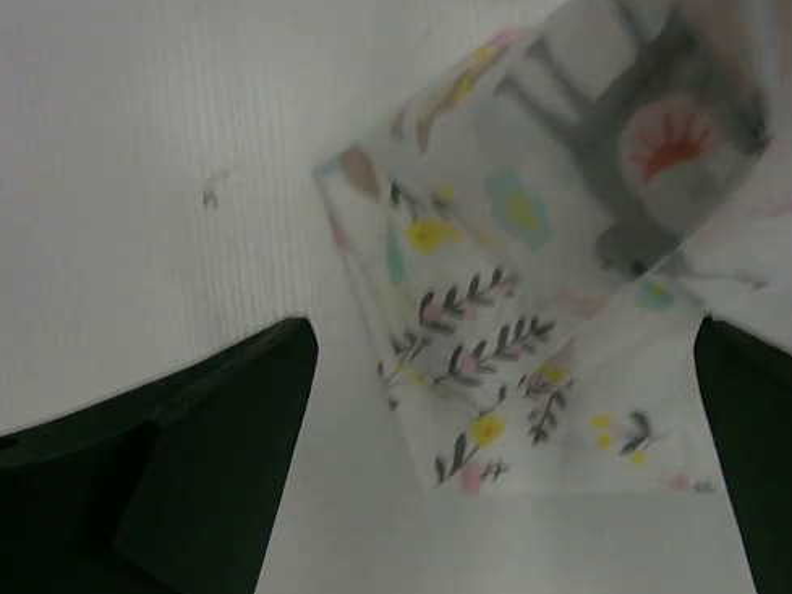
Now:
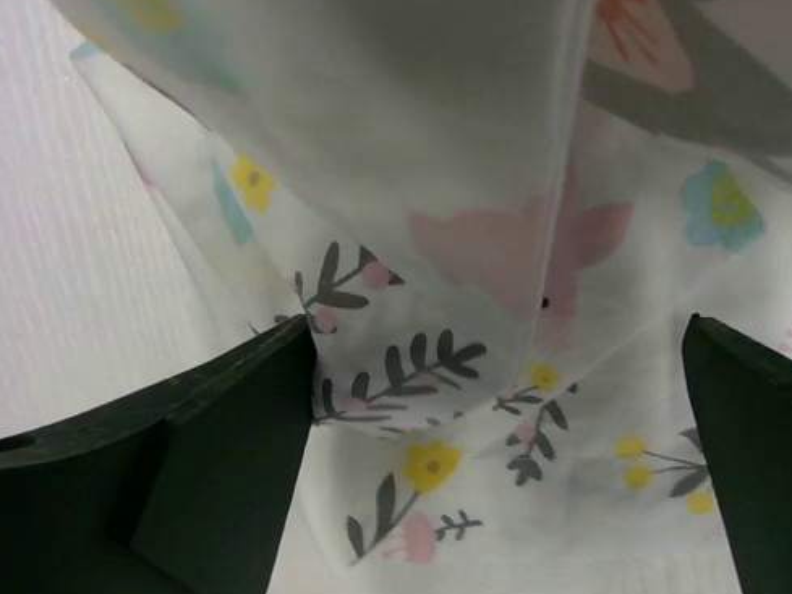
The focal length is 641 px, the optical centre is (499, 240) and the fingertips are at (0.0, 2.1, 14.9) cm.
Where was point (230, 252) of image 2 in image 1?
[387, 290]
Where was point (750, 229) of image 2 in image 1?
[666, 302]
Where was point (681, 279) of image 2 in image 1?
[631, 324]
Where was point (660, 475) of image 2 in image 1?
[615, 441]
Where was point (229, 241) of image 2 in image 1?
[388, 283]
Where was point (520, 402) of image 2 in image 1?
[538, 393]
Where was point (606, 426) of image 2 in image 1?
[588, 408]
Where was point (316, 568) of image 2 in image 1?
[413, 490]
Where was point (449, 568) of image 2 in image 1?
[486, 499]
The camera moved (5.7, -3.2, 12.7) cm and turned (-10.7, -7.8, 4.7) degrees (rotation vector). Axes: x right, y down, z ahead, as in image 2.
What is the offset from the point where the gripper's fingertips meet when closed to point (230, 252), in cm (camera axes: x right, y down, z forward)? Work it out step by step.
Match in image 1: (387, 290)
Lens distortion: small
Without the rotation = (387, 290) rotated by (10.7, 7.8, -4.7) degrees = (475, 175)
Shift in x = 475 - 230 = 245 px
Pixels from centre = 475 - 499 = -24 px
Depth = (focal length · move right - pixels from centre · move ahead) / shift = (641 · 5.7 - (-24) · 12.7) / 245 = (3653.7 - (-304.8)) / 245 = 3958.5 / 245 = 16.2 cm
Right of the camera = (x - centre x) · depth / focal length = (230 - 499) · 16.2 / 641 = -6.8 cm
Down from the camera = (y - centre y) · depth / focal length = (252 - 240) · 16.2 / 641 = 0.3 cm
From the fingertips = (right, down, depth) - fingertips = (-6.8, 0.3, 16.2) - (0.0, 2.1, 14.9) = (-6.8, -1.8, 1.3) cm
Would closing now pinch that exact spot? no
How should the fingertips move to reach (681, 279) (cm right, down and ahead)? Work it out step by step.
Match in image 1: (631, 324)
Lens distortion: small
Without the rotation = (631, 324) rotated by (10.7, 7.8, -4.7) degrees = (726, 190)
Shift in y = 190 - 279 = -89 px
Pixels from centre = 190 - 240 = -50 px
Depth = (focal length · move down - pixels from centre · move ahead) / shift = (641 · (-3.2) - (-50) · 12.7) / (-89) = (-2051.2 - (-635)) / (-89) = -1416.2 / (-89) = 15.9 cm
Right of the camera = (x - centre x) · depth / focal length = (681 - 499) · 15.9 / 641 = 4.5 cm
Down from the camera = (y - centre y) · depth / focal length = (279 - 240) · 15.9 / 641 = 1.0 cm
From the fingertips = (right, down, depth) - fingertips = (4.5, 1.0, 15.9) - (0.0, 2.1, 14.9) = (4.5, -1.1, 1.0) cm
Would closing now pinch that exact spot? no
